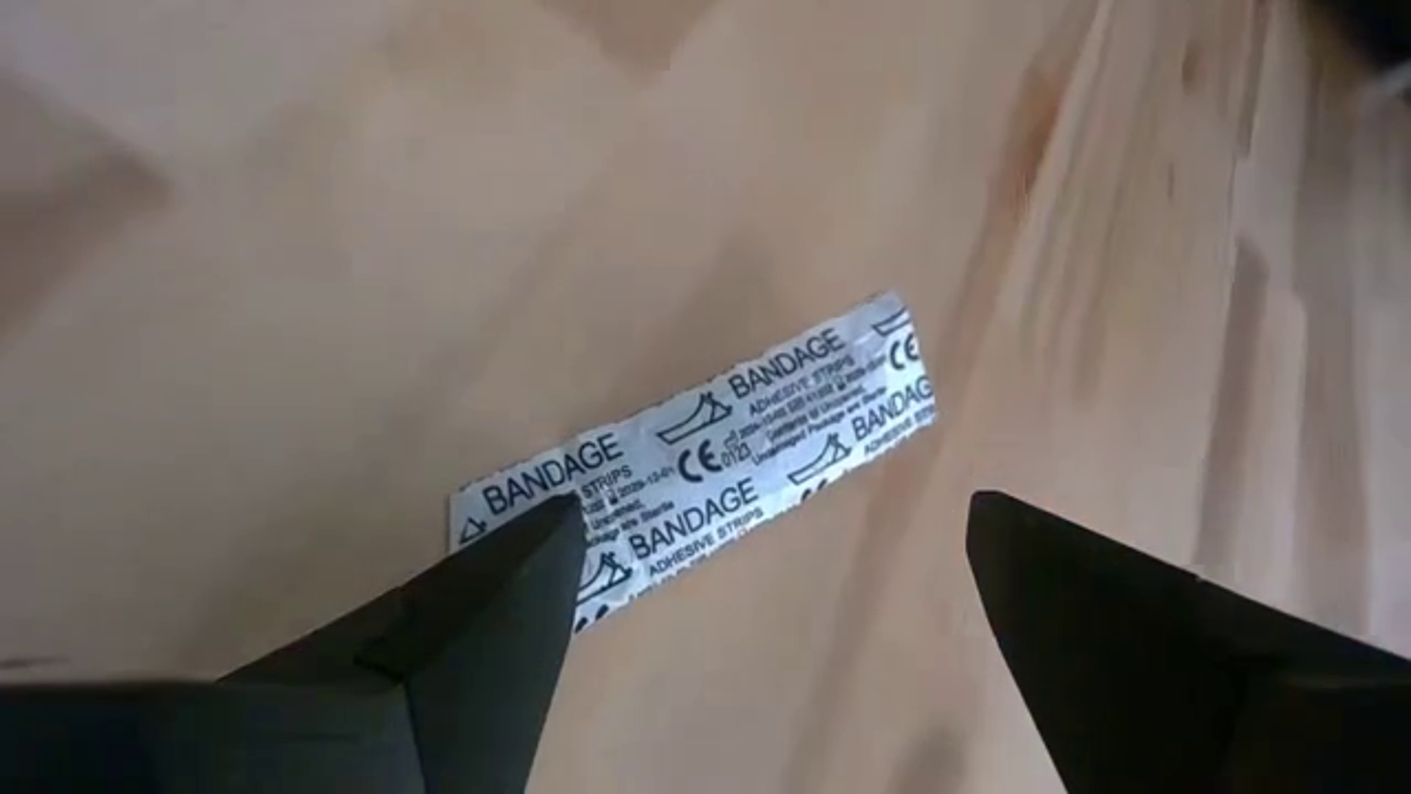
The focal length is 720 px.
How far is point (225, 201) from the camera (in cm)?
8.9
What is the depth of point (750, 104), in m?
0.136
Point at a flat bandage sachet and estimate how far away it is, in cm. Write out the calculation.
Position in the image: (704, 448)
Endpoints: (666, 400), (730, 540)
Apparent size = √((730 - 666)² + (540 - 400)²) = 154 px
Actual size ≈ 2.5 cm
Distance from the camera = focal length · actual size / apparent size = 720 · 2.5 / 154 = 11.7 cm
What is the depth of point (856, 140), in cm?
14.9
